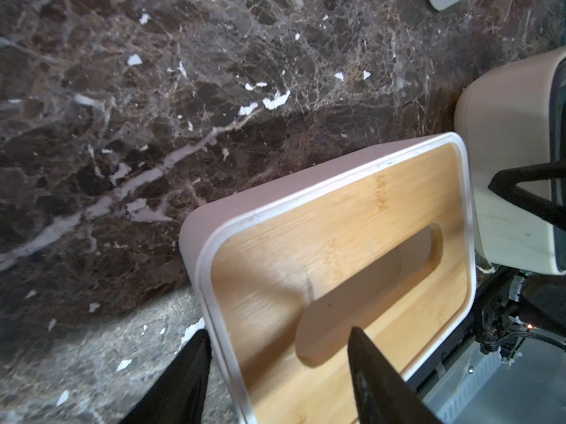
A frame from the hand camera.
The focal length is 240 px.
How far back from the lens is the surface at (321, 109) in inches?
6.7 in
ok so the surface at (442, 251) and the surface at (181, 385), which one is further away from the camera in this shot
the surface at (442, 251)
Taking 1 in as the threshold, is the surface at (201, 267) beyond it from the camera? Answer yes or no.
yes
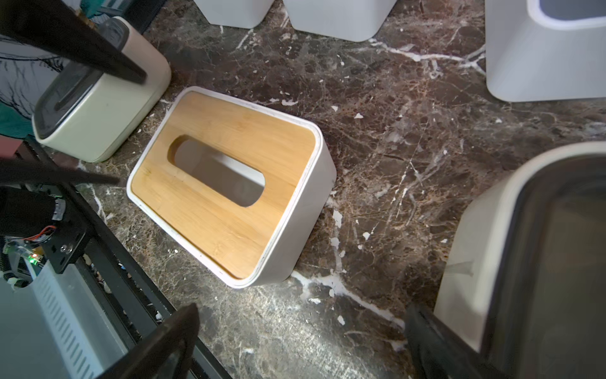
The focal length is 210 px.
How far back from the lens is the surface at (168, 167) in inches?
7.6 in
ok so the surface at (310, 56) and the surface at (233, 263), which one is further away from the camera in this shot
the surface at (310, 56)
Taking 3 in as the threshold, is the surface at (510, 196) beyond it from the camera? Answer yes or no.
yes
